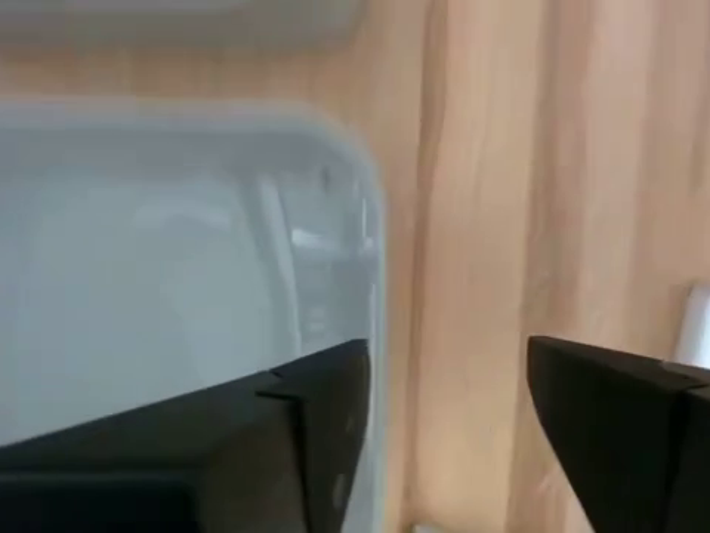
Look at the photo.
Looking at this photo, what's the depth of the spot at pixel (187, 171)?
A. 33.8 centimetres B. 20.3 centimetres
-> B
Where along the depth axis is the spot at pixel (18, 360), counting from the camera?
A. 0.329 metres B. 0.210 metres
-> B
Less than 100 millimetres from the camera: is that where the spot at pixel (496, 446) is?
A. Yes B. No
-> B
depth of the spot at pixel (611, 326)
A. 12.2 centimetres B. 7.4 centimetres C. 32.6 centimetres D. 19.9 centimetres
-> D
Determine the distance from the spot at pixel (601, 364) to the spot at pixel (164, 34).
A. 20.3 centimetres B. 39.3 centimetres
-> A
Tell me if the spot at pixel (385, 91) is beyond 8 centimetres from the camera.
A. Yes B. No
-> A
